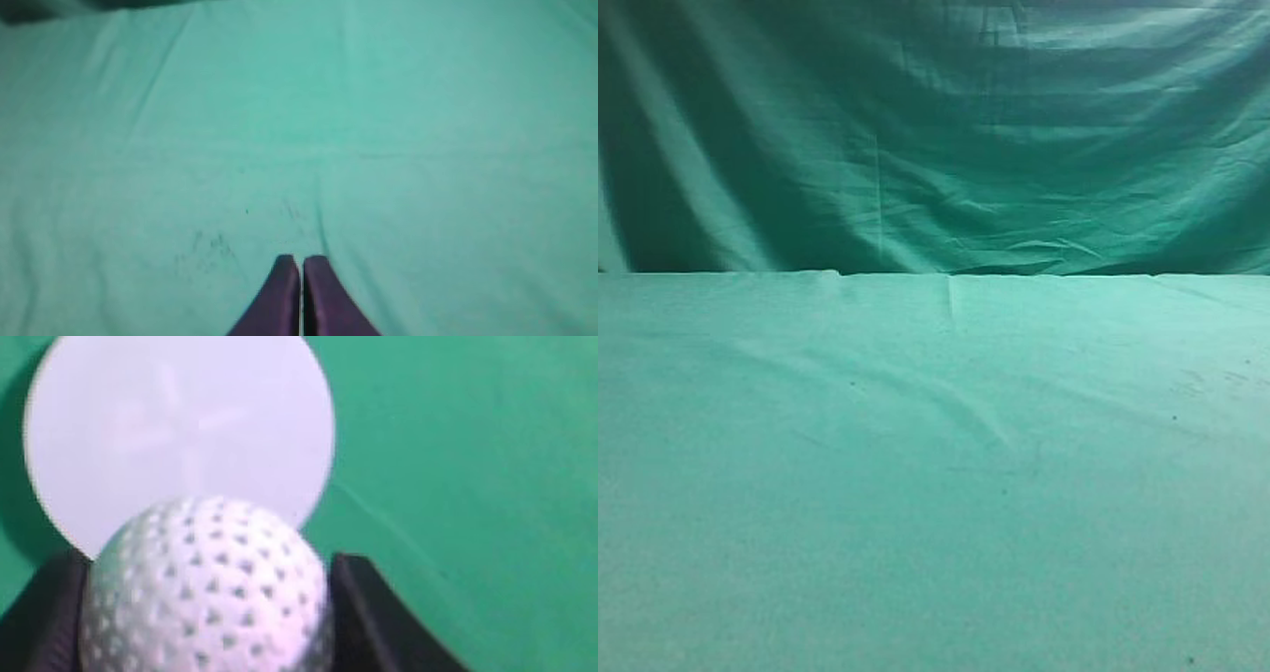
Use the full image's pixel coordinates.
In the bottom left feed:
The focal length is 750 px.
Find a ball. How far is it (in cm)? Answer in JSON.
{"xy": [205, 649], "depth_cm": 9.8}
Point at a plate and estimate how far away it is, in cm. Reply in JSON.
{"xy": [176, 405], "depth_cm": 29.5}
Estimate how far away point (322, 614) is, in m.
0.106
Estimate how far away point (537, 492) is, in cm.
28.5
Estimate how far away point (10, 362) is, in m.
0.309
